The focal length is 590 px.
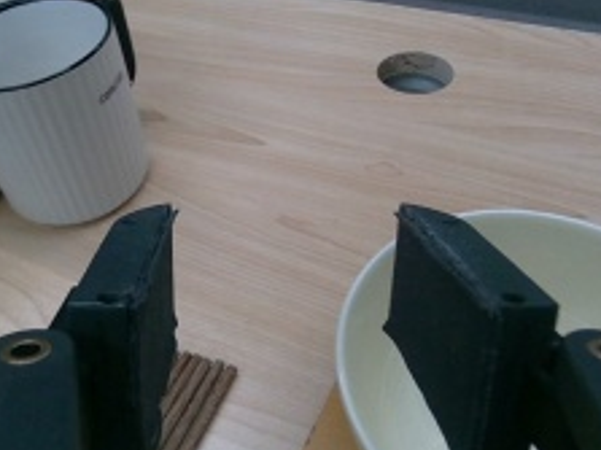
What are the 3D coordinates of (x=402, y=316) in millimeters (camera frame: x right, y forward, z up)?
(16, 97, -15)

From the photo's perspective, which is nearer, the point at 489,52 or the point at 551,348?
the point at 551,348

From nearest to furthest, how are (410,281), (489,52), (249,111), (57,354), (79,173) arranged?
(57,354) → (410,281) → (79,173) → (249,111) → (489,52)

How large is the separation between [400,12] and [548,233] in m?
0.29

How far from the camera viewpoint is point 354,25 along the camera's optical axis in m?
0.44

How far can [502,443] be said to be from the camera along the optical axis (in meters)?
0.08

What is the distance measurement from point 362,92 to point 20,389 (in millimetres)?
350

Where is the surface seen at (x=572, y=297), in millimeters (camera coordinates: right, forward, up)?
(98, 225, -26)

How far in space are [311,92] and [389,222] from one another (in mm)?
123

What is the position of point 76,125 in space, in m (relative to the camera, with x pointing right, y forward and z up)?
(-0.105, 0.264, 0.047)

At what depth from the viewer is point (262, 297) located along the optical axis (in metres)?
0.28

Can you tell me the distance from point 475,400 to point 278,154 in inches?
11.03

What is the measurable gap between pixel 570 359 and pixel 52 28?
0.31 m

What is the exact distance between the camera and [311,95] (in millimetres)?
387

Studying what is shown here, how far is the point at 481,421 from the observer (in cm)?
7.7

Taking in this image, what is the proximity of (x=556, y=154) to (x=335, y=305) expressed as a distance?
0.526 feet

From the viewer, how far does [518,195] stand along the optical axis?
12.58 inches

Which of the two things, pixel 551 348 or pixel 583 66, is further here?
pixel 583 66

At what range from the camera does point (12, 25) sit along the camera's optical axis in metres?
0.29

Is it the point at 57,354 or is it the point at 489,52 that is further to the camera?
the point at 489,52

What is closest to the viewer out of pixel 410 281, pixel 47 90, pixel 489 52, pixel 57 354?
pixel 57 354

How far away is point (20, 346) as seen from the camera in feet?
0.21

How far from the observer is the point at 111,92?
274mm
